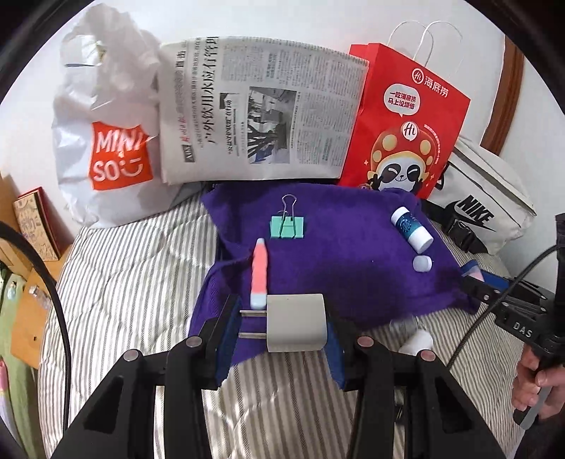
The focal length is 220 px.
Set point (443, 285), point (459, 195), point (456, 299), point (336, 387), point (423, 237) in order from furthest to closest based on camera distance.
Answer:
1. point (459, 195)
2. point (423, 237)
3. point (443, 285)
4. point (456, 299)
5. point (336, 387)

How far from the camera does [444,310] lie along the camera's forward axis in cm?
22.9

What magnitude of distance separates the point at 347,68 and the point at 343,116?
74 mm

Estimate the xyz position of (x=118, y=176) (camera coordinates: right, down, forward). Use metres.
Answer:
(-0.182, -0.077, 0.188)

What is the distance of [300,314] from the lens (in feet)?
0.32

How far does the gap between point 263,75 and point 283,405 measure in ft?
1.15

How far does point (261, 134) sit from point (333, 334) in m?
0.25

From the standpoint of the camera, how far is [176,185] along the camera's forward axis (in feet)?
0.89

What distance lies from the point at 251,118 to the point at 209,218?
148 mm

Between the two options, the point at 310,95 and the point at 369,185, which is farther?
the point at 369,185

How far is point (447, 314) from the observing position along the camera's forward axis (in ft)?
0.73

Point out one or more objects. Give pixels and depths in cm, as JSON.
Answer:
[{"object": "pink pen", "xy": [260, 272], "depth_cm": 22.4}, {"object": "green binder clip", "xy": [287, 226], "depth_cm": 27.3}, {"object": "white plug adapter", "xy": [295, 323], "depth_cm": 9.5}, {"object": "small white plug", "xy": [422, 263], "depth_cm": 25.6}, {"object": "white bottle", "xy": [411, 228], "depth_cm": 28.8}, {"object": "purple towel", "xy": [353, 247], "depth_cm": 28.2}]

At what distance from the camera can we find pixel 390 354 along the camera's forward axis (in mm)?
66

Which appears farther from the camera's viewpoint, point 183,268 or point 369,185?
point 369,185

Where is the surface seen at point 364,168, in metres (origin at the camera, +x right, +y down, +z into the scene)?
(0.139, -0.123, 0.317)

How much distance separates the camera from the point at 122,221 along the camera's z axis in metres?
0.25

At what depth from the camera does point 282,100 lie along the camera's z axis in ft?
0.76

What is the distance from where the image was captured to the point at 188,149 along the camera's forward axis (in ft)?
0.60
